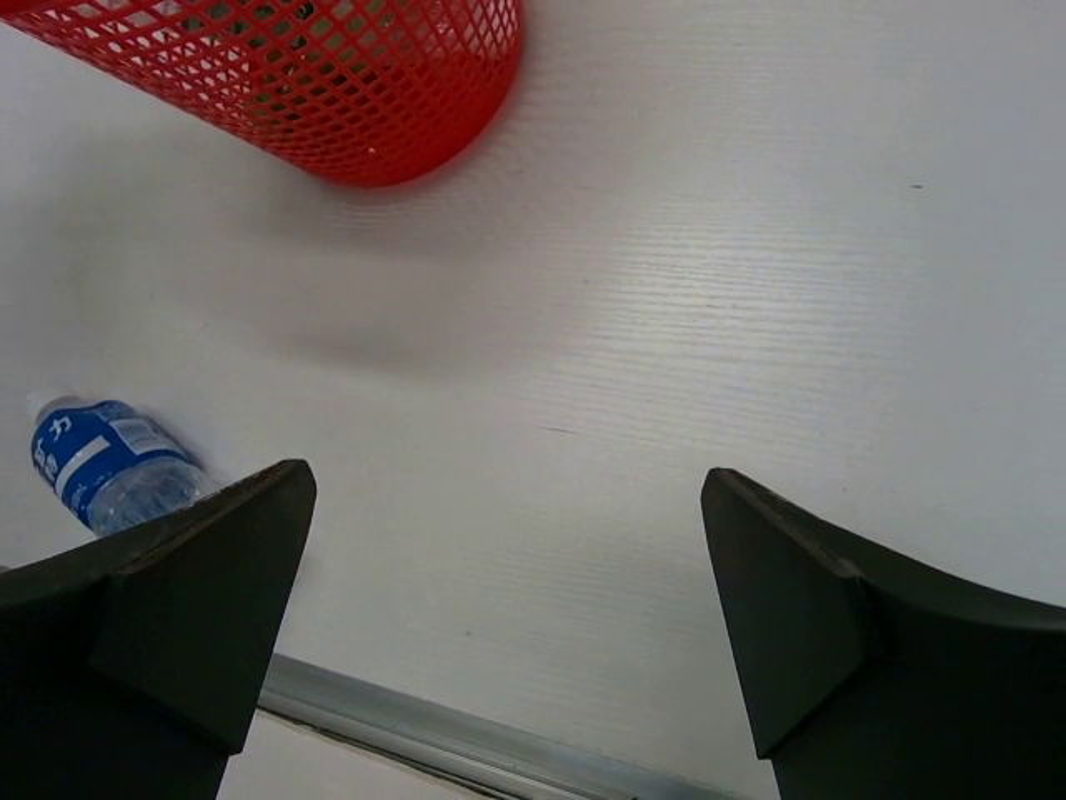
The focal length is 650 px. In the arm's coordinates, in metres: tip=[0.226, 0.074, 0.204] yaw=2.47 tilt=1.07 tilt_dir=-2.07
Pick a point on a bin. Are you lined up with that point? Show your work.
Bin: at (333, 84)
Spot straight below the gripper: (633, 500)
Offset right in the picture ≈ -0.116 m
Offset up in the picture ≈ 0.183 m
Picture right, in the arm's axes = (cos(yaw), sin(yaw)) = (cos(2.47), sin(2.47)) = (-0.783, 0.622)
Picture up, in the arm's axes = (-sin(yaw), cos(yaw)) = (-0.622, -0.783)
Move = offset right · picture right + offset up · picture up = -0.116 · (-0.783, 0.622) + 0.183 · (-0.622, -0.783) = (-0.023, -0.215) m
New position = tip + move = (0.226, 0.074) + (-0.023, -0.215) = (0.203, -0.141) m
Length of the move = √((-0.023)² + (-0.215)²) = 0.216 m
Lined up (within 0.02 m)? 0.216 ≥ 0.02, so no
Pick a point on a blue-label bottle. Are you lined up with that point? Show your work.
Blue-label bottle: at (104, 470)
Spot straight below the gripper: (633, 500)
Offset right in the picture ≈ -0.282 m
Offset up in the picture ≈ 0.014 m
Picture right, in the arm's axes = (cos(yaw), sin(yaw)) = (cos(2.47), sin(2.47)) = (-0.783, 0.622)
Picture up, in the arm's axes = (-sin(yaw), cos(yaw)) = (-0.622, -0.783)
Move = offset right · picture right + offset up · picture up = -0.282 · (-0.783, 0.622) + 0.014 · (-0.622, -0.783) = (0.212, -0.186) m
New position = tip + move = (0.226, 0.074) + (0.212, -0.186) = (0.438, -0.112) m
Length of the move = √(0.212² + (-0.186)²) = 0.282 m
Lined up (within 0.02 m)? 0.282 ≥ 0.02, so no
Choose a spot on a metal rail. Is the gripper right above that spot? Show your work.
Metal rail: at (433, 725)
Spot straight below the gripper: (633, 500)
Offset right in the picture ≈ -0.110 m
Offset up in the picture ≈ -0.121 m
Picture right, in the arm's axes = (cos(yaw), sin(yaw)) = (cos(2.47), sin(2.47)) = (-0.783, 0.622)
Picture up, in the arm's axes = (-sin(yaw), cos(yaw)) = (-0.622, -0.783)
Move = offset right · picture right + offset up · picture up = -0.110 · (-0.783, 0.622) + (-0.121) · (-0.622, -0.783) = (0.161, 0.026) m
New position = tip + move = (0.226, 0.074) + (0.161, 0.026) = (0.387, 0.100) m
Length of the move = √(0.161² + 0.026²) = 0.163 m
Lined up (within 0.02 m)? 0.163 ≥ 0.02, so no
